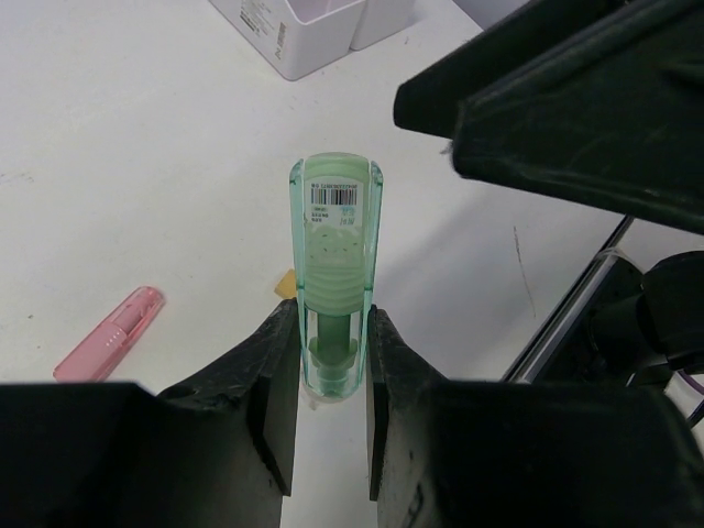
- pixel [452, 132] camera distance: 131 millimetres
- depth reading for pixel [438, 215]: 430 millimetres
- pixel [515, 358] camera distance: 394 millimetres
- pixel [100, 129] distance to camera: 364 millimetres
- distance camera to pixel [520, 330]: 407 millimetres
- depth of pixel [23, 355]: 287 millimetres
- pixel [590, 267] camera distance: 462 millimetres
